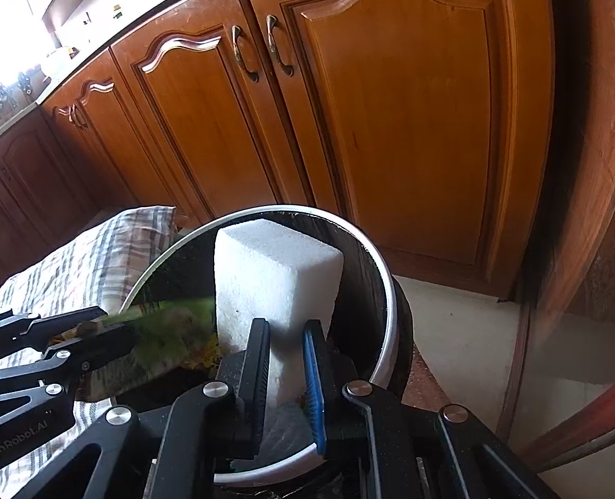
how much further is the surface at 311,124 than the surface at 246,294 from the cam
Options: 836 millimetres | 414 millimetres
414 millimetres
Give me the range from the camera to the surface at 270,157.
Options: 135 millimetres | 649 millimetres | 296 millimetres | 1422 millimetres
649 millimetres
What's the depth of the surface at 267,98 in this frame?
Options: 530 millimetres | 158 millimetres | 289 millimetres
530 millimetres
